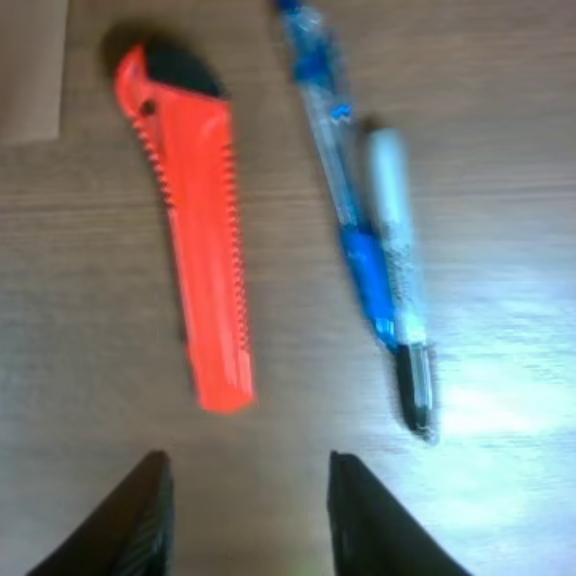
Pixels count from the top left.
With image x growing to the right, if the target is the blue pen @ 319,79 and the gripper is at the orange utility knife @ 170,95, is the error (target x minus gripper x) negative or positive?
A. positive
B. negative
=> A
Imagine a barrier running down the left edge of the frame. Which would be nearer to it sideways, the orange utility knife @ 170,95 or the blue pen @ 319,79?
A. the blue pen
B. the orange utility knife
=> B
